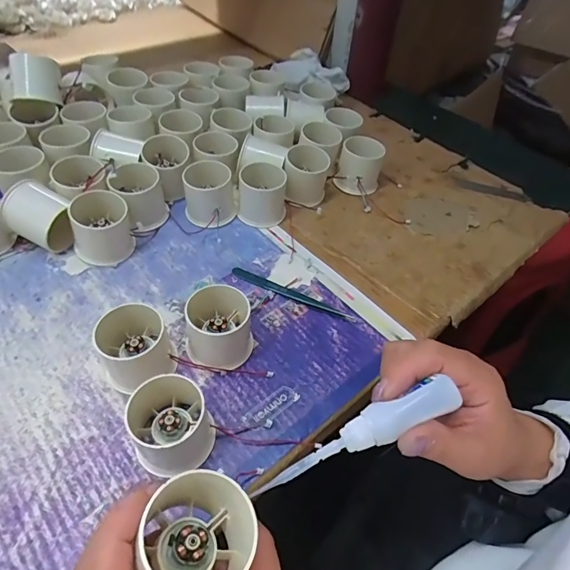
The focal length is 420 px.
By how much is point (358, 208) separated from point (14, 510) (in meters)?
0.420

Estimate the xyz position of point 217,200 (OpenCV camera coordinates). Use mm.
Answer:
(-71, -89, 438)

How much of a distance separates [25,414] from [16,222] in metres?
0.182

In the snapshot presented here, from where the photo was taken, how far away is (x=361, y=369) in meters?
0.355

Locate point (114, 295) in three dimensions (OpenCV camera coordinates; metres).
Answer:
(-0.159, 0.010, 0.388)

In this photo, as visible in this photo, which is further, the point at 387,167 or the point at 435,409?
the point at 387,167

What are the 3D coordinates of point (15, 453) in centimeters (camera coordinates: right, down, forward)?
(-19.0, 11.9, 29.3)

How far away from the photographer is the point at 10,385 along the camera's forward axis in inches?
12.83

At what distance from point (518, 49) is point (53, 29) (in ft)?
8.257

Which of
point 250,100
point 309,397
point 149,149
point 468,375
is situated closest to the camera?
point 468,375

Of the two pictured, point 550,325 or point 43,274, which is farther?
point 550,325

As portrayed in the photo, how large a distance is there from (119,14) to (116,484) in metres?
0.863

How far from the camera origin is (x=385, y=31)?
697mm

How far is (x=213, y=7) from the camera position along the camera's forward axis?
0.797 metres

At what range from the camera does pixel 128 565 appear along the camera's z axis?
167 mm

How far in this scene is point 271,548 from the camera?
21.0cm

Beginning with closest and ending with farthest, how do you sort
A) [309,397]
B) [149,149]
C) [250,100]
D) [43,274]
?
[309,397] → [43,274] → [149,149] → [250,100]

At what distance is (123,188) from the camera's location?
0.441m

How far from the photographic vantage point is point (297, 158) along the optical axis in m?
0.481

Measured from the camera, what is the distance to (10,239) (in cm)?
40.5

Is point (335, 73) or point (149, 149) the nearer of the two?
point (149, 149)

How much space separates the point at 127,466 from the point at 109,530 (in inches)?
5.13

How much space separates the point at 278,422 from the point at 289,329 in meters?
0.087
